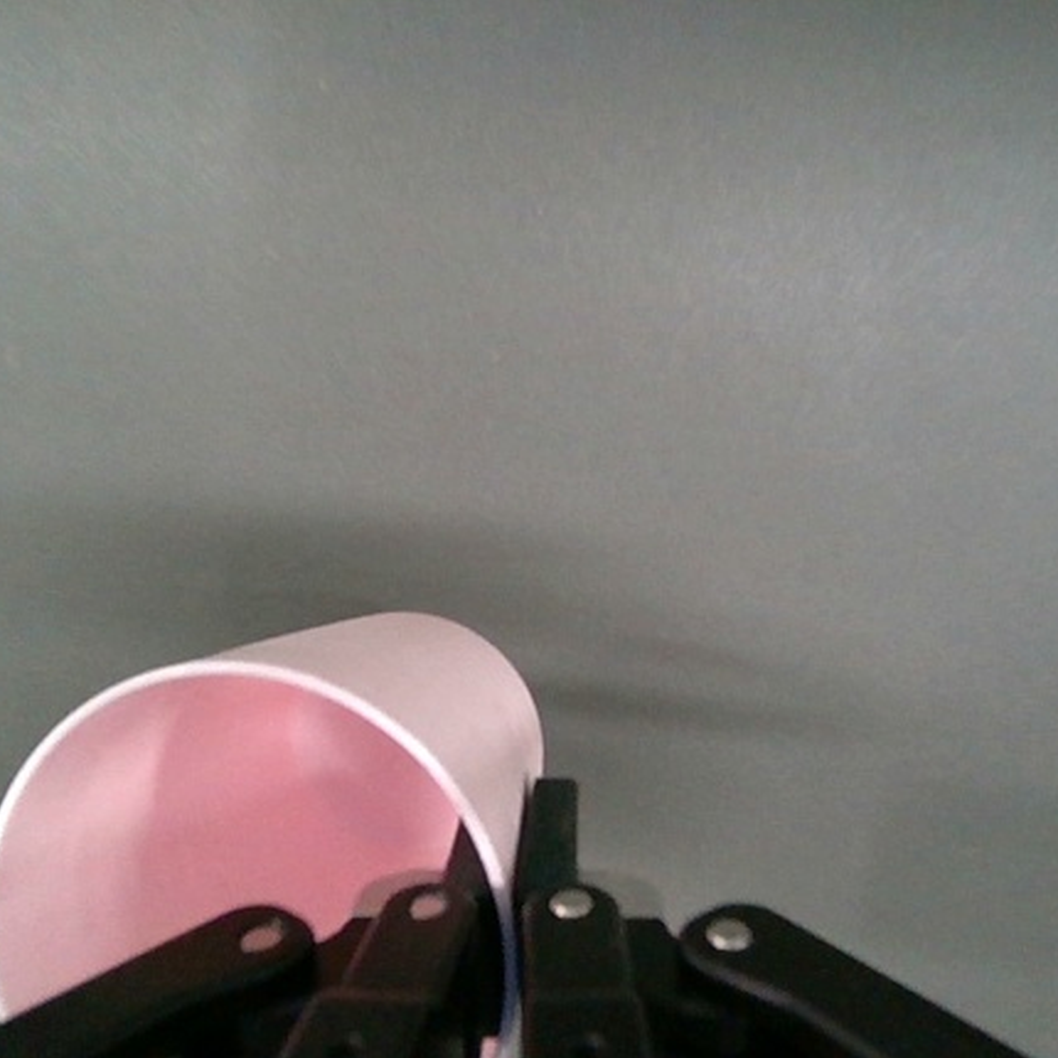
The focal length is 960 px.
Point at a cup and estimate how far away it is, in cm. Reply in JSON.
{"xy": [298, 768], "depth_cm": 21.2}
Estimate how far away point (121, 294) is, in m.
0.26
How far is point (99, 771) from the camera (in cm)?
16.2
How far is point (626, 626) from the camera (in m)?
0.27
